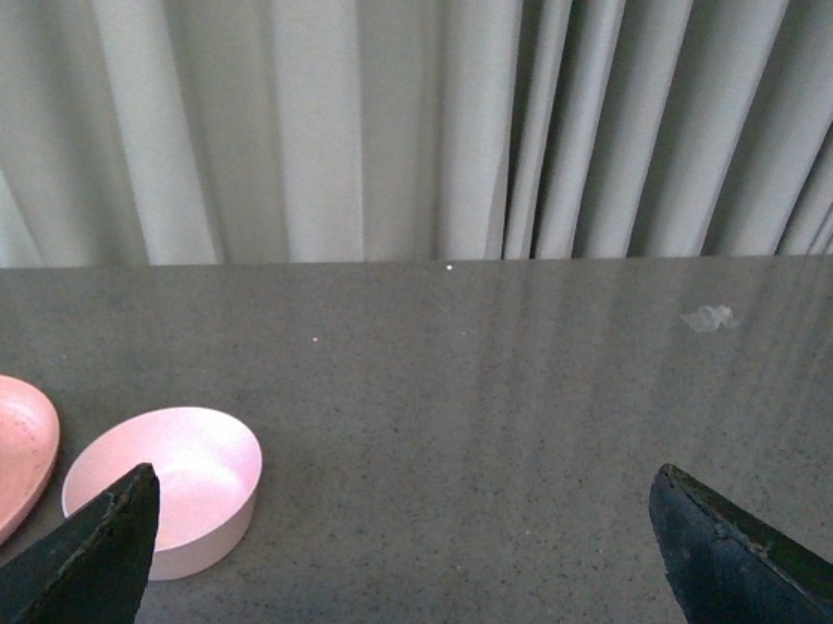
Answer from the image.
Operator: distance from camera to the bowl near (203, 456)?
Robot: 16.6in.
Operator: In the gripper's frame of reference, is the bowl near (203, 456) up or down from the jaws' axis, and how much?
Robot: Down by 8.2in.
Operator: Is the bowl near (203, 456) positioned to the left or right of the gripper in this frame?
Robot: Left.
